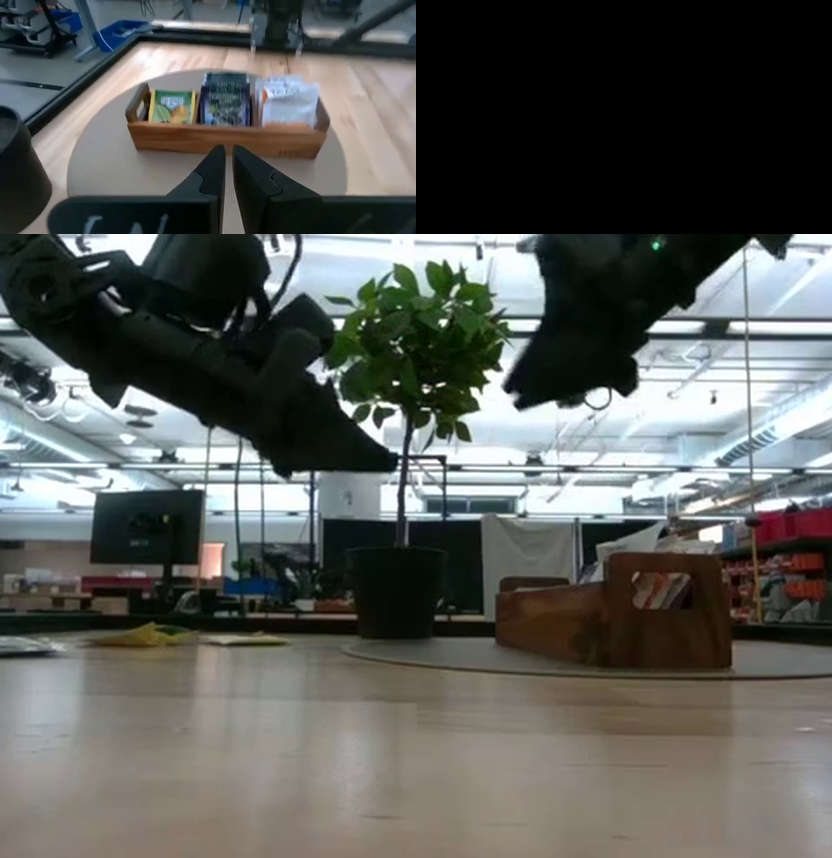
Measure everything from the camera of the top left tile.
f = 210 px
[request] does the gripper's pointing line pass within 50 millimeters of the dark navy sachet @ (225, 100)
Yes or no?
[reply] yes
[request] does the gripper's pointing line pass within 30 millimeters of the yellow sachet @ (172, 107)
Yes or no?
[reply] no
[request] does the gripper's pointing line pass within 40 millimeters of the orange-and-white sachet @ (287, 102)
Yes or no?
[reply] no
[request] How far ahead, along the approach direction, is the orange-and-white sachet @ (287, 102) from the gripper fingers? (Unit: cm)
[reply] Approximately 15.1 centimeters.
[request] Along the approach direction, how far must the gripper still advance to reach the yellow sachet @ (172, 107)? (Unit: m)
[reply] Estimated 0.180 meters.
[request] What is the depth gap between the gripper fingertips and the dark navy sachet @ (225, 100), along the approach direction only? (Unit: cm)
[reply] It's 17.7 centimeters.
